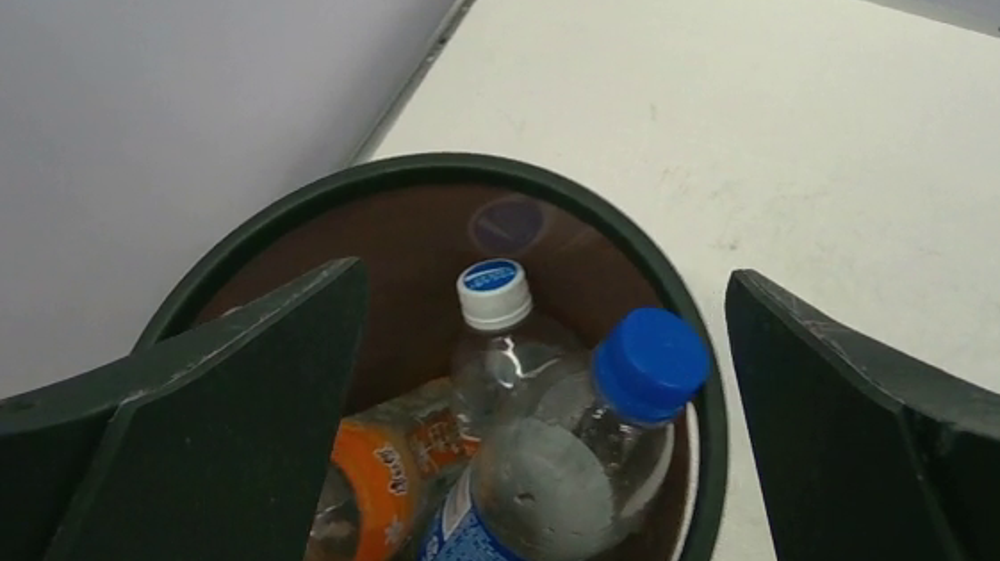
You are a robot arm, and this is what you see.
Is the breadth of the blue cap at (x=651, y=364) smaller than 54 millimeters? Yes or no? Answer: yes
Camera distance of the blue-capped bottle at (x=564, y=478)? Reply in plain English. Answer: The photo places the blue-capped bottle at (x=564, y=478) at a depth of 225 millimeters.
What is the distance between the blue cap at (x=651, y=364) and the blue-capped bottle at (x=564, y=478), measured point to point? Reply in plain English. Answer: Measured point to point, the blue cap at (x=651, y=364) and the blue-capped bottle at (x=564, y=478) are 56 millimeters apart.
